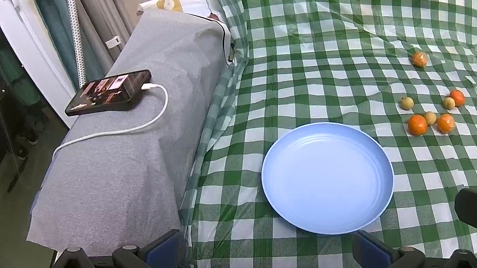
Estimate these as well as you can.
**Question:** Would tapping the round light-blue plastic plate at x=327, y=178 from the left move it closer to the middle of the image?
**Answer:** no

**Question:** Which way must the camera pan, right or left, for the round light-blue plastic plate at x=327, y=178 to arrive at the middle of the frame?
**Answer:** right

